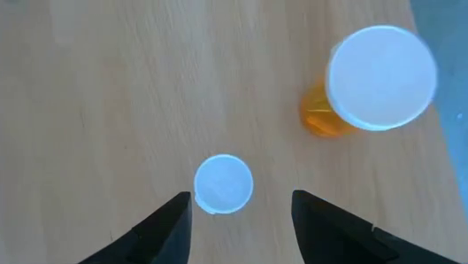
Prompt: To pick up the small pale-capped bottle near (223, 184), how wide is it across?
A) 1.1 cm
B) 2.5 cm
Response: B

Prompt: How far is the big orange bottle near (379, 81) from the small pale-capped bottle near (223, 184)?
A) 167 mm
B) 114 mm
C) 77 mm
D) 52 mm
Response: C

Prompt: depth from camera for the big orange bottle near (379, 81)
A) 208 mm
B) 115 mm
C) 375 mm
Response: B

